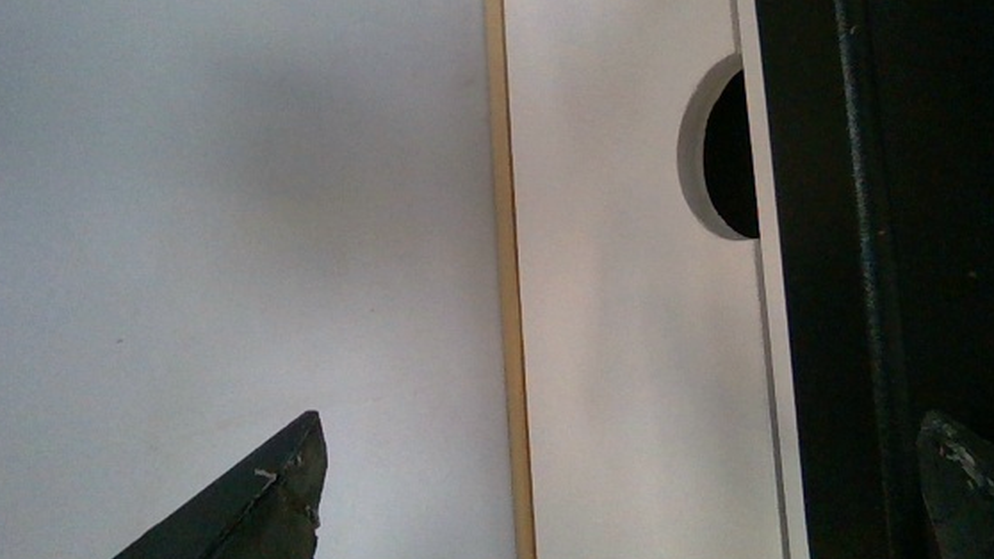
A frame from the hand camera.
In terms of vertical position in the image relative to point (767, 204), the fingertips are further down.
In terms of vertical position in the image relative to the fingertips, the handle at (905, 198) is further up.
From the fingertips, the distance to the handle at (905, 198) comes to 5.1 centimeters.
